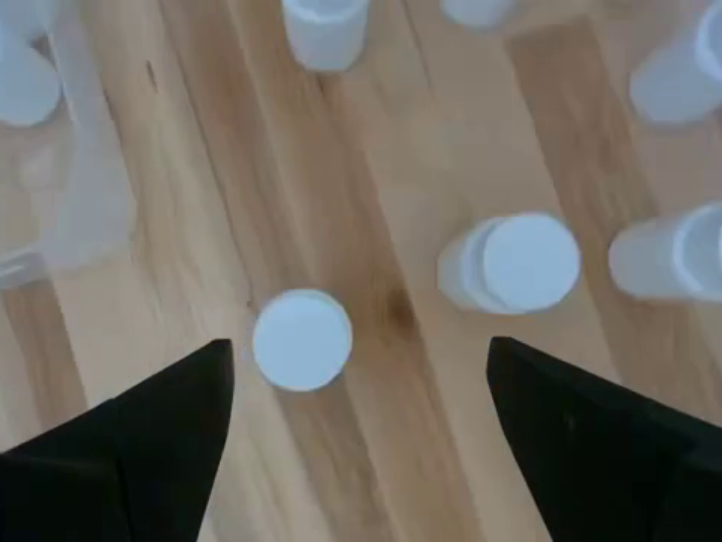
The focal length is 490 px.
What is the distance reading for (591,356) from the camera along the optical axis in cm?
25.3

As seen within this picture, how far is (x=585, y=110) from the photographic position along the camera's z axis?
0.259 m

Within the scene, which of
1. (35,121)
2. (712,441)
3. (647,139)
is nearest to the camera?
(712,441)

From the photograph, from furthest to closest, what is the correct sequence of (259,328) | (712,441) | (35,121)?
(35,121) → (259,328) → (712,441)

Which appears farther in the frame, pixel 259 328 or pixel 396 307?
pixel 396 307

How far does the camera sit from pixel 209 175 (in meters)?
0.248

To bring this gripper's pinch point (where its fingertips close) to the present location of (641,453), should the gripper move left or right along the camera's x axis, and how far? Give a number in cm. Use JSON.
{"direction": "right", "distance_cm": 3.5}

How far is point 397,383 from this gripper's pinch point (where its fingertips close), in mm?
143

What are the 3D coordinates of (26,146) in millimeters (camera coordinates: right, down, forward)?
(-178, -66, 244)

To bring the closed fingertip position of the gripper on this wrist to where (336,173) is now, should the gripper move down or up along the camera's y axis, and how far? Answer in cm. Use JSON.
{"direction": "up", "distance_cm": 7.0}

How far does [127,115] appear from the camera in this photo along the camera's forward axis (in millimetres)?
248

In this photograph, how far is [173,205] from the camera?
0.246 meters

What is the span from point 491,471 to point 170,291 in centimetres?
18.6

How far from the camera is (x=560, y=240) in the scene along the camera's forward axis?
18.3cm

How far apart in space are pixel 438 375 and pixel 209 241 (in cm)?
13.5

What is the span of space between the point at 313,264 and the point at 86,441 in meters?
0.192

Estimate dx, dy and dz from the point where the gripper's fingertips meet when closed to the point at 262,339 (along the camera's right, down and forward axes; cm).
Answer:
(-3.8, 0.5, 6.6)

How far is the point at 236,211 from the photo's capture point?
24.8cm

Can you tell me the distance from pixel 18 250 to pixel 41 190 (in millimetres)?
34

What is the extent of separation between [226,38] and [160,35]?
0.117ft

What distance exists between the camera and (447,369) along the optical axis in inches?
9.80

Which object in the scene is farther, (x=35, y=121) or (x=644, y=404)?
(x=35, y=121)

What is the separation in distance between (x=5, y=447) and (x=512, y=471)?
0.853ft

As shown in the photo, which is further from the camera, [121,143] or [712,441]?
[121,143]

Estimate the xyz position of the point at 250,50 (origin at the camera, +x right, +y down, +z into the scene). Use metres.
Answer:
(-0.058, -0.116, 0.253)

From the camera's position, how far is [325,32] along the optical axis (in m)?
0.214

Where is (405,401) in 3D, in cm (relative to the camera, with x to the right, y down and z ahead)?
(2.2, 6.6, 24.7)
